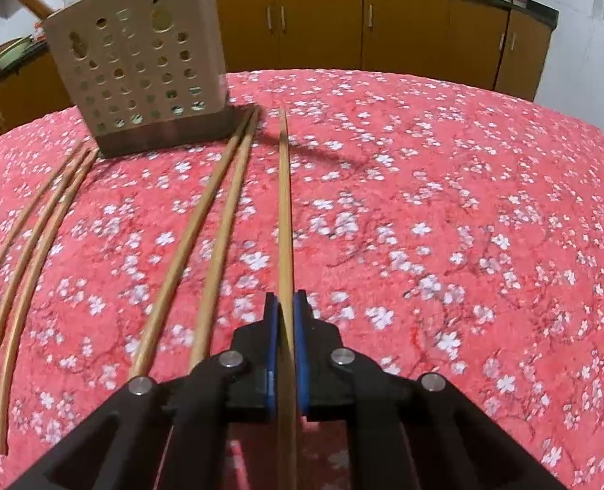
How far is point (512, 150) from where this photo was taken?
0.215 m

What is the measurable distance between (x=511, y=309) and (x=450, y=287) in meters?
0.040

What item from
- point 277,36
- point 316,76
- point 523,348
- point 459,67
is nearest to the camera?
point 523,348

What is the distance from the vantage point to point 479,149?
0.213 metres

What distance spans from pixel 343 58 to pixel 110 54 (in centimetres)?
127.4

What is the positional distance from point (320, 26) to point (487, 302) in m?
1.307

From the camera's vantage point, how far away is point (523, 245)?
0.149m

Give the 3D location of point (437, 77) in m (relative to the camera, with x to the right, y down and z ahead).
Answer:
(0.705, -0.839, 1.199)

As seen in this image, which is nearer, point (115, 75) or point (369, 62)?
point (115, 75)

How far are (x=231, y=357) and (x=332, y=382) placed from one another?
29 millimetres

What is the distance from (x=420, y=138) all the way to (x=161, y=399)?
0.241 metres

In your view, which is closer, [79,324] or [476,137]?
[79,324]

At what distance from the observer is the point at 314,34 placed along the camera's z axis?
1.038m

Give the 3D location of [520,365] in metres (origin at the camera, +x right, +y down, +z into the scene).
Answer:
(0.108, 0.061, 0.106)

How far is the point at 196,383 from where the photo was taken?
6.7cm

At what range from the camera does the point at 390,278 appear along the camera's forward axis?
0.140m

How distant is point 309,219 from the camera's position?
0.164 m

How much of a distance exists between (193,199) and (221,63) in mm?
114

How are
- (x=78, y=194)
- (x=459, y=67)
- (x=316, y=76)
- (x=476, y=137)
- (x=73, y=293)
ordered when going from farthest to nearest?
(x=459, y=67)
(x=316, y=76)
(x=476, y=137)
(x=78, y=194)
(x=73, y=293)

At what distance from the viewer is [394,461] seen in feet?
0.152

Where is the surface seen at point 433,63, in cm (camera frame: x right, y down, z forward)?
(66.5, -87.8, 113.7)

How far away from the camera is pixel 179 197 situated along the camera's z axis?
177 millimetres
